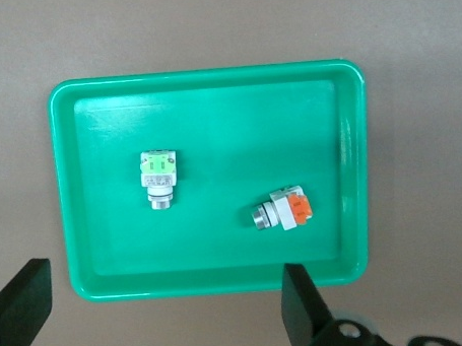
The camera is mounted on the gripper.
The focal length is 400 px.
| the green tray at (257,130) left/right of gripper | Right |
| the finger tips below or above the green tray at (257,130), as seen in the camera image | Below |
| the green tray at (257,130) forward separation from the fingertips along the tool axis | 28.7 cm |
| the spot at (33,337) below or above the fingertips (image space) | Below |
